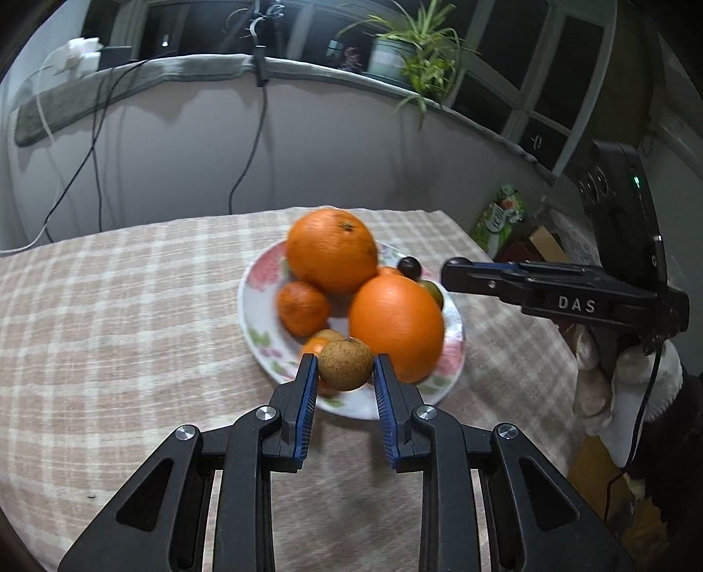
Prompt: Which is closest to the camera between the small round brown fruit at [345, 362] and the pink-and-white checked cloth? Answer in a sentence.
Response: Measured from the camera, the closer of the small round brown fruit at [345, 362] and the pink-and-white checked cloth is the small round brown fruit.

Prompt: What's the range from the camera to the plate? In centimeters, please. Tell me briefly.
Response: The plate is at a depth of 16.3 centimetres.

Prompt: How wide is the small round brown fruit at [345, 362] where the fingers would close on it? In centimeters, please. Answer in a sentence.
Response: The real width of the small round brown fruit at [345, 362] is roughly 2.4 centimetres.

